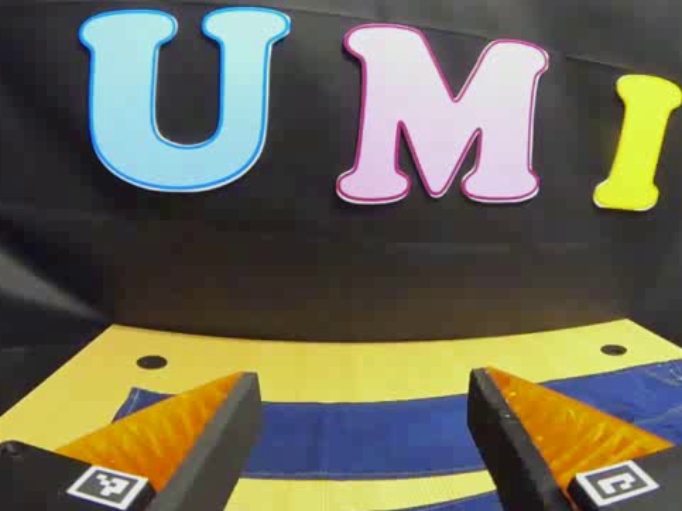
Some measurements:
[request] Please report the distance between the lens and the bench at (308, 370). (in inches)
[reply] The camera is separated from the bench at (308, 370) by 29.6 in.
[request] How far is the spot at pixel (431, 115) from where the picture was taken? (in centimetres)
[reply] The distance from the camera to the spot at pixel (431, 115) is 67.0 cm.
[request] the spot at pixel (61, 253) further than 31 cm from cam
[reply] yes
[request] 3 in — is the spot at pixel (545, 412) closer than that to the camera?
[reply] no
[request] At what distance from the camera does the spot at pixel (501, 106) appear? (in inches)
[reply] From the lens, the spot at pixel (501, 106) is about 26.5 in away.
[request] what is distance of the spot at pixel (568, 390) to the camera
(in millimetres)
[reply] The spot at pixel (568, 390) has a depth from the camera of 644 mm.
